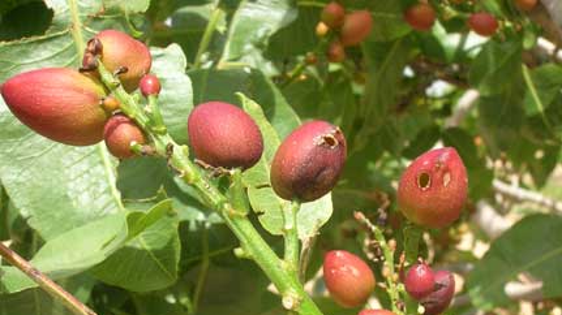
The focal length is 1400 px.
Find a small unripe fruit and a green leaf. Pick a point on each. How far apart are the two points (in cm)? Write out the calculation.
Small unripe fruit: pixel (434, 188), depth ≈ 31.7 cm
Green leaf: pixel (526, 257), depth ≈ 54.0 cm
Gap in the image plane ≈ 5.7 cm
Depth gap = 54.0 - 31.7 = 22.3 cm
Total distance = sqrt(gap in the image plane^2 + depth gap^2) = sqrt(5.7^2 + 22.3^2) = 23.0 cm
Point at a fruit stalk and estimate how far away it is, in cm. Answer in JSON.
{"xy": [274, 273], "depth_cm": 30.7}
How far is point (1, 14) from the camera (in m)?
0.442
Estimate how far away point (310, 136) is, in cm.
31.9
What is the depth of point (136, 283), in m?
0.379
